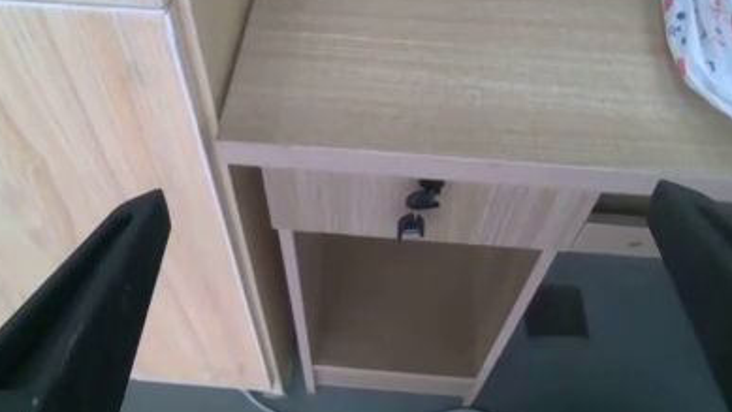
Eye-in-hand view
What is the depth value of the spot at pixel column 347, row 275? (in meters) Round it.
1.04 meters
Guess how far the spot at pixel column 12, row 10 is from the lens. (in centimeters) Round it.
39 centimeters
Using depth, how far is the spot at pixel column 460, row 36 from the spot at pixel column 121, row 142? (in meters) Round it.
0.29 meters
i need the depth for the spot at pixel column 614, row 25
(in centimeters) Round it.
57 centimeters
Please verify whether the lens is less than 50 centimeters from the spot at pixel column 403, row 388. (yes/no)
No
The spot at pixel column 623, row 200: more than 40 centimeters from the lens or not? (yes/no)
Yes
